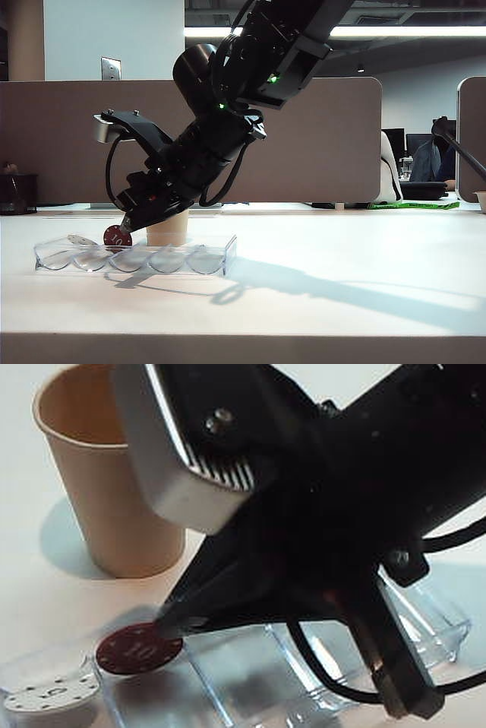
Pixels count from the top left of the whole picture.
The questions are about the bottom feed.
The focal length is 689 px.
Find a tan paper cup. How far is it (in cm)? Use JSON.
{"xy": [103, 474], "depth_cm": 30.2}
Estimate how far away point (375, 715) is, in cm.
30.9
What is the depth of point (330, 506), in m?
0.240
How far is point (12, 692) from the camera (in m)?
0.305
